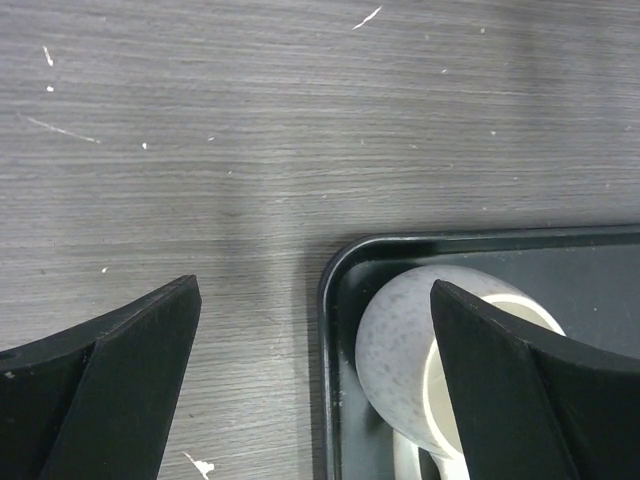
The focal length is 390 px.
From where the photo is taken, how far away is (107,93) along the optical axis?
8.46 inches

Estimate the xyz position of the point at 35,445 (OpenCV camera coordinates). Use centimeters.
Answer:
(-4.8, 3.5, 6.6)

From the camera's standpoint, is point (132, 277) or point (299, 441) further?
point (299, 441)

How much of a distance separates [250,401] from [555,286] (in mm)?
224

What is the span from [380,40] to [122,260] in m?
0.207

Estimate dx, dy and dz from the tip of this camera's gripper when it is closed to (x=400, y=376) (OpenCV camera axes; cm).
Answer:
(3.7, 4.2, 2.1)

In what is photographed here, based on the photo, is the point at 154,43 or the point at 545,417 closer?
the point at 545,417

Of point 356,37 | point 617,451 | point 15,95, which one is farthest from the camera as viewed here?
point 356,37

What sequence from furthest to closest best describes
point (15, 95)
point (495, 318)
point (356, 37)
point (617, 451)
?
point (356, 37) > point (15, 95) > point (495, 318) > point (617, 451)

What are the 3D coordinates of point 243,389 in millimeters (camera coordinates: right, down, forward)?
(-45, 88, 231)

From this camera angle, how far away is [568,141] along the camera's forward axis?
0.282 metres

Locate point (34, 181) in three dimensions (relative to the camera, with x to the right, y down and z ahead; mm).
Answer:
(-153, -32, 207)

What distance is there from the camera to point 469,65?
0.866 ft

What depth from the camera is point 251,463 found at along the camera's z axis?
9.13 inches

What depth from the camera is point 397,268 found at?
251 millimetres

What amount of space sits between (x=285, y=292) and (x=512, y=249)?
158 millimetres

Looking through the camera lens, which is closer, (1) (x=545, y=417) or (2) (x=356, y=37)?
(1) (x=545, y=417)

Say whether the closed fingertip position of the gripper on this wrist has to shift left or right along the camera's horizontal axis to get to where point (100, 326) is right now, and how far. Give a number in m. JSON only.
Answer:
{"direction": "left", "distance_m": 0.051}

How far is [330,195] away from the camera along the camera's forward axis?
0.243 m

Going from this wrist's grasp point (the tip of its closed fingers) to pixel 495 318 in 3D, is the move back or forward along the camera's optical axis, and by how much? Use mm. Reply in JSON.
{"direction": "back", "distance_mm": 48}

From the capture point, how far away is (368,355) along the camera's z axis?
195 mm

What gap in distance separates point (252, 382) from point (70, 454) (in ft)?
0.538

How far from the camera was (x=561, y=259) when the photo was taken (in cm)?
27.9

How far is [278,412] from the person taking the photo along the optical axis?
23.5 cm

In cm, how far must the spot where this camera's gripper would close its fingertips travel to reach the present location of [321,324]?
7.3

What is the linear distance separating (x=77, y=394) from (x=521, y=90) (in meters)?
0.305

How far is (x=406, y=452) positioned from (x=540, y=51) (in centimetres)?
28.1
